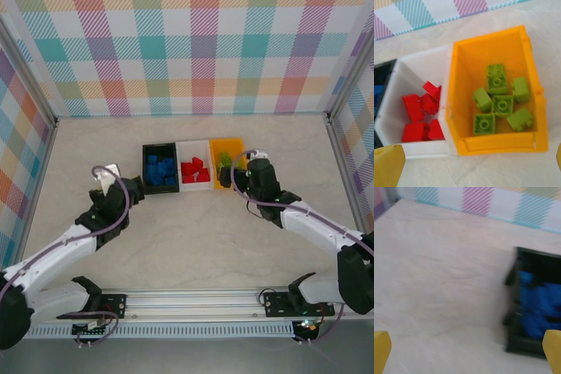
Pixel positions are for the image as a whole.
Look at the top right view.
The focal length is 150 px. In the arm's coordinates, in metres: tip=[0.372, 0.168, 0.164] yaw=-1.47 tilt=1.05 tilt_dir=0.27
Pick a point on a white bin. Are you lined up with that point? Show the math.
White bin: pixel (413, 74)
Going straight down, the gripper lands at: (511, 172)
Error right in the picture: about -0.165 m
Error up in the picture: about 0.178 m
Picture right, in the arm's axes = (cos(yaw), sin(yaw)) = (cos(-1.47), sin(-1.47)) = (0.101, -0.995)
Picture up, in the arm's axes = (-sin(yaw), cos(yaw)) = (0.995, 0.101)
Move = error right * picture right + error up * picture up = -0.165 * (0.101, -0.995) + 0.178 * (0.995, 0.101) = (0.160, 0.182) m
New position = tip + move = (0.372, 0.168) + (0.160, 0.182) = (0.532, 0.350) m
Distance to move = sqrt(0.160^2 + 0.182^2) = 0.242 m
Lined up (within 0.02 m)? 0.242 >= 0.02, so no
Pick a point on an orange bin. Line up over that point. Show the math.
Orange bin: pixel (487, 46)
Going straight down, the gripper lands at: (511, 172)
Error right in the picture: about -0.008 m
Error up in the picture: about 0.182 m
Picture right, in the arm's axes = (cos(yaw), sin(yaw)) = (cos(-1.47), sin(-1.47)) = (0.101, -0.995)
Picture up, in the arm's axes = (-sin(yaw), cos(yaw)) = (0.995, 0.101)
Move = error right * picture right + error up * picture up = -0.008 * (0.101, -0.995) + 0.182 * (0.995, 0.101) = (0.180, 0.026) m
New position = tip + move = (0.372, 0.168) + (0.180, 0.026) = (0.552, 0.194) m
Distance to move = sqrt(0.180^2 + 0.026^2) = 0.182 m
Lined up already (within 0.02 m)? 0.182 >= 0.02, so no
